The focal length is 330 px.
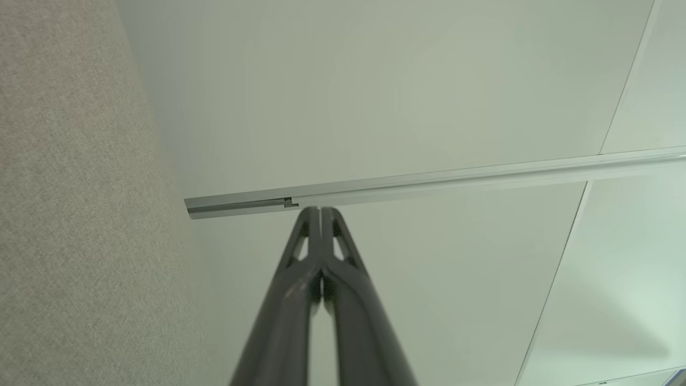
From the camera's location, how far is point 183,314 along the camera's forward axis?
1.188 feet

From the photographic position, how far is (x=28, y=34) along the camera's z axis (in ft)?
0.61

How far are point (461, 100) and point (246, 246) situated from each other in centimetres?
59.3

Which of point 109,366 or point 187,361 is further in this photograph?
point 187,361

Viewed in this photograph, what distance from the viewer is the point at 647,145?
2.405 feet

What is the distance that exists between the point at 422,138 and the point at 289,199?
32.8 cm

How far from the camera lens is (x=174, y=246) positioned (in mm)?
368

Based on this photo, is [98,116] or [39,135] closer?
[39,135]

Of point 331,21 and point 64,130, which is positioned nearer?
point 64,130

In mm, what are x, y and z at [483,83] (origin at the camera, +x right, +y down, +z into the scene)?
(265, -208, 637)

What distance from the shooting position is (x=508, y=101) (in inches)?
25.91

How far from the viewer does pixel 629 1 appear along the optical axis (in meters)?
0.60

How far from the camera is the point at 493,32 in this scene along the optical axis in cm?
59.5

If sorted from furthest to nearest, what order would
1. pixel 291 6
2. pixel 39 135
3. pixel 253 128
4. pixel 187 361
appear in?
pixel 253 128
pixel 291 6
pixel 187 361
pixel 39 135

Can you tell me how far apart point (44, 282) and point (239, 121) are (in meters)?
0.54

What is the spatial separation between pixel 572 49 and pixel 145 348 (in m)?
0.81

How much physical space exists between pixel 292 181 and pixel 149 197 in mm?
447

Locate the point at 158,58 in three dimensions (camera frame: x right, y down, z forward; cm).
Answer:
(-34.1, -25.0, 59.1)

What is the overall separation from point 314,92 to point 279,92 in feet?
0.23

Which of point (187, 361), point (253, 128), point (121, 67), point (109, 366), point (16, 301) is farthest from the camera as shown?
point (253, 128)

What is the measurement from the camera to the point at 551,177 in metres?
0.75

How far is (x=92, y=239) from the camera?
0.22m

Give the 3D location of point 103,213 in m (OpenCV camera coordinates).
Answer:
(-0.181, 0.015, 0.239)
